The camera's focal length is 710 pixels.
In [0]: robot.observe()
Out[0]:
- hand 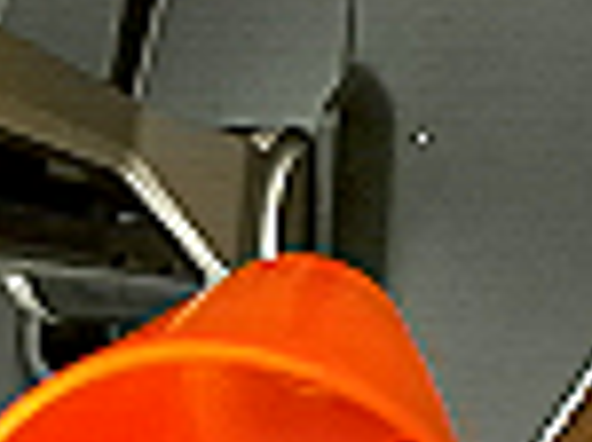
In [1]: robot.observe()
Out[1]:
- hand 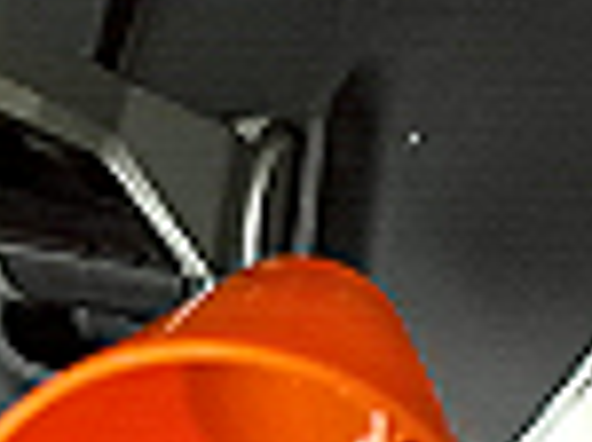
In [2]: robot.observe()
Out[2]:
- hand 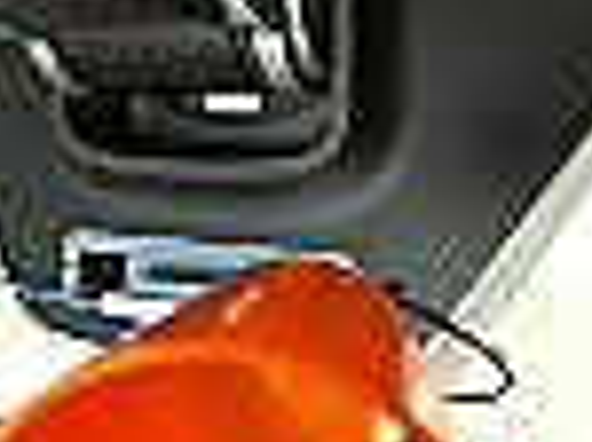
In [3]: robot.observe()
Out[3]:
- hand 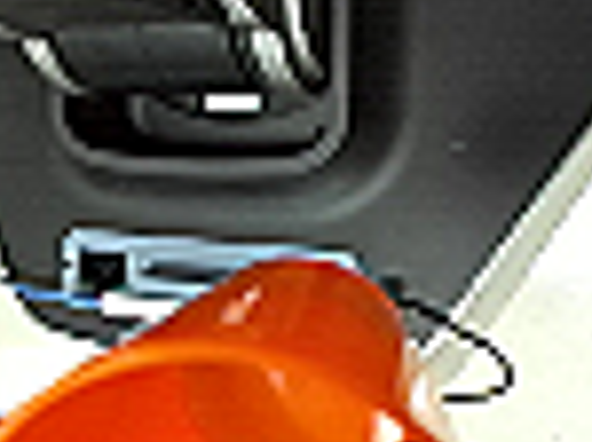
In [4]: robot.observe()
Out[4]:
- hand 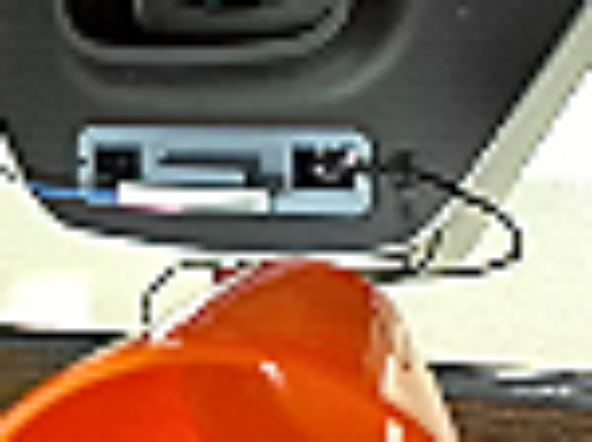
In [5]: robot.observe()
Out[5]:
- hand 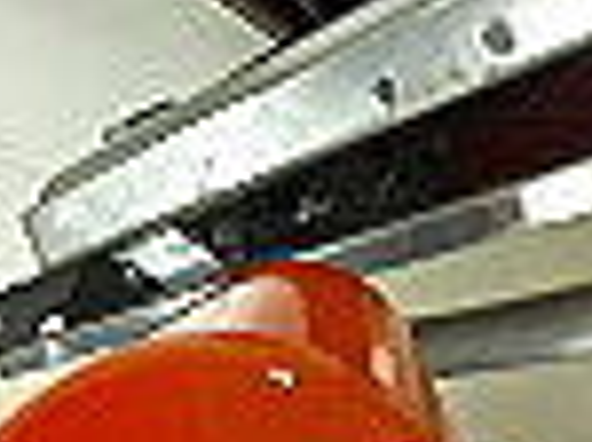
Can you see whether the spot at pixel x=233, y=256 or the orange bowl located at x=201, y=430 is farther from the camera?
spot at pixel x=233, y=256
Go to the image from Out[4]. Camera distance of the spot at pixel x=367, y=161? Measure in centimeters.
42.8
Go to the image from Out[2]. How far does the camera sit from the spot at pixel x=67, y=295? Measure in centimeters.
52.3
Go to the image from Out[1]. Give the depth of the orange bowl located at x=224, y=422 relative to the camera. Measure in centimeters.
18.5
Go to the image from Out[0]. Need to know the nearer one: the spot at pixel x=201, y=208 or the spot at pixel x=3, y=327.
spot at pixel x=201, y=208
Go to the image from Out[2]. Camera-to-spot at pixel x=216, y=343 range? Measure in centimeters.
13.8
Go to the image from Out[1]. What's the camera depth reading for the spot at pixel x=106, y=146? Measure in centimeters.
28.9
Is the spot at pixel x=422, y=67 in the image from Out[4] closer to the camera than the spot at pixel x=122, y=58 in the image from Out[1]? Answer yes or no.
yes
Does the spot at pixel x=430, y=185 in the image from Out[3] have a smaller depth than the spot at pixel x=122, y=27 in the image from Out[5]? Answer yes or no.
yes
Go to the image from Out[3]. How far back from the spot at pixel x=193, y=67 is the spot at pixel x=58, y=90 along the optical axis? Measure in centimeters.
9.1
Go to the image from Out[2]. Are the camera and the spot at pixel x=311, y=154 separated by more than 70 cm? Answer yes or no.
no
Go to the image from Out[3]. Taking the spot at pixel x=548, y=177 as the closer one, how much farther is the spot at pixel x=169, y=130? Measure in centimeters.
14.4
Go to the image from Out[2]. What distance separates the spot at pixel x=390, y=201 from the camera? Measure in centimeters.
41.5
